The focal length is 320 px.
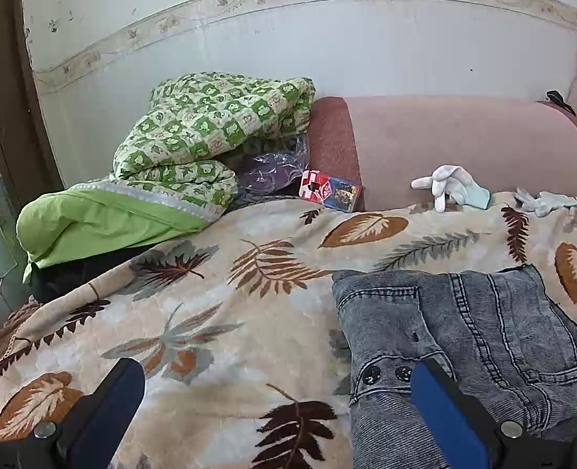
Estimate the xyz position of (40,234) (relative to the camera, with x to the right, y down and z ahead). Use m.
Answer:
(-0.434, -0.013, 0.444)

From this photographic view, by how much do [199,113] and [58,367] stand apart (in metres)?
0.526

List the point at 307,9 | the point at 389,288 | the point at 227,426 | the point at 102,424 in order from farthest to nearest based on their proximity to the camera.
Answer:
1. the point at 307,9
2. the point at 389,288
3. the point at 227,426
4. the point at 102,424

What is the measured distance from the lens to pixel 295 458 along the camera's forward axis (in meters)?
0.199

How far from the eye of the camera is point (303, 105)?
674mm

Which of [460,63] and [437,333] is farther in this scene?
[460,63]

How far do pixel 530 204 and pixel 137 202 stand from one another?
74.6cm

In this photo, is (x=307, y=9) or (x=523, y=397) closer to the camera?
(x=523, y=397)

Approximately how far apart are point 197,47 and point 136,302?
75.4 cm

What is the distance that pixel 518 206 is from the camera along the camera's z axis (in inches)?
21.07

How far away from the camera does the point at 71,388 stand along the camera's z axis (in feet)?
0.886

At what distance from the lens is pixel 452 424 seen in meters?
0.073

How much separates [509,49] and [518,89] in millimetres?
129

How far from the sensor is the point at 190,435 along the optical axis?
21.9 cm

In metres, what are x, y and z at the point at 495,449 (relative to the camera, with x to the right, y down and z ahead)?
(0.052, 0.050, 0.054)

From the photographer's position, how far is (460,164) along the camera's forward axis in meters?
0.585

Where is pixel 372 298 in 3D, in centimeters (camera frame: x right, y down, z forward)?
(7.6, 5.6, 27.9)

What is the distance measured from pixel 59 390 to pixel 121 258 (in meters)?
0.259

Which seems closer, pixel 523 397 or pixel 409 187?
pixel 523 397

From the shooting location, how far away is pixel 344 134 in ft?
2.092

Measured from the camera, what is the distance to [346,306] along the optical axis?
28.0 cm

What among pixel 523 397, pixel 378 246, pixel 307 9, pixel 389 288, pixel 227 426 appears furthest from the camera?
pixel 307 9
